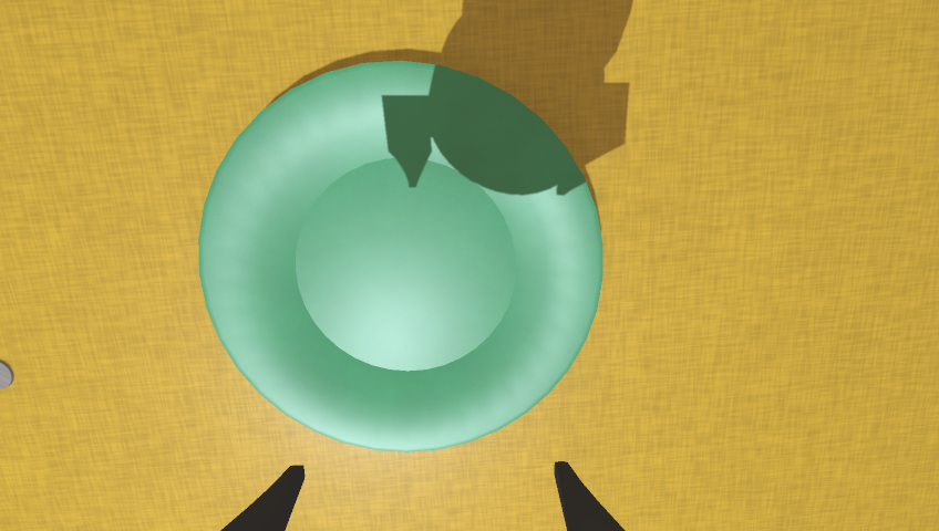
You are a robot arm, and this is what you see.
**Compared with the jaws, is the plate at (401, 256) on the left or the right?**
left

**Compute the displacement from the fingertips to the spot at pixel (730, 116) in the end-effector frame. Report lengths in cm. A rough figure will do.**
right by 17, up by 11, forward by 17

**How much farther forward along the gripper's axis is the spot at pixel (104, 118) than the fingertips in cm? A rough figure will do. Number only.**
16

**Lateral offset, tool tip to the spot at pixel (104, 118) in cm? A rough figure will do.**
left by 19

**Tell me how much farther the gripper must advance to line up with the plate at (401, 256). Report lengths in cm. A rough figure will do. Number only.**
16

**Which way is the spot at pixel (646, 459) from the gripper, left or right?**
right

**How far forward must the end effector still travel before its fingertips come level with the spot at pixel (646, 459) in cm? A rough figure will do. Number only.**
16

